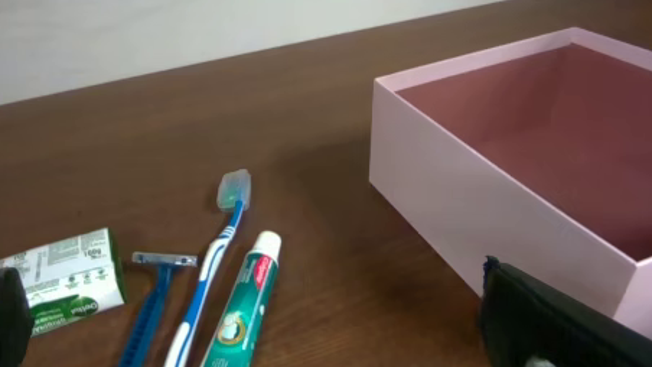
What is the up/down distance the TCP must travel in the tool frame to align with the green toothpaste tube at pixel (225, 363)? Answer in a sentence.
According to the wrist camera, the green toothpaste tube at pixel (225, 363) sits relative to the claw's center line at 5.8 inches down.
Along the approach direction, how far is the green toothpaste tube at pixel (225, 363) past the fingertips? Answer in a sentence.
The forward distance from the fingertips along the gripper's pointing direction to the green toothpaste tube at pixel (225, 363) is 3.7 inches.
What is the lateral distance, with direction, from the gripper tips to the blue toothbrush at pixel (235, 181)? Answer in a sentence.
In the left-right direction, the blue toothbrush at pixel (235, 181) is displaced from the claw by 0.7 inches left.
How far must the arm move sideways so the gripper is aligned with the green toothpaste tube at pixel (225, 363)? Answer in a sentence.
Centering the tool tip on the green toothpaste tube at pixel (225, 363) calls for a sideways translation of 0.6 inches left.
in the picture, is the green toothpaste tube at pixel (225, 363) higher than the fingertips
No.
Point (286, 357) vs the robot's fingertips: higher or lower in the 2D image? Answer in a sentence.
Point (286, 357) is lower in the 2D image.
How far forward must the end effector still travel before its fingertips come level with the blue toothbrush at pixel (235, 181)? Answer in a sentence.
In the gripper's forward direction, the gap from the tips to the blue toothbrush at pixel (235, 181) measures 9.8 inches.
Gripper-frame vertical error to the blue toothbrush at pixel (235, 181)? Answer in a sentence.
The TCP, moving up or down in the gripper frame to center on the blue toothbrush at pixel (235, 181), needs to go 5.3 inches down.
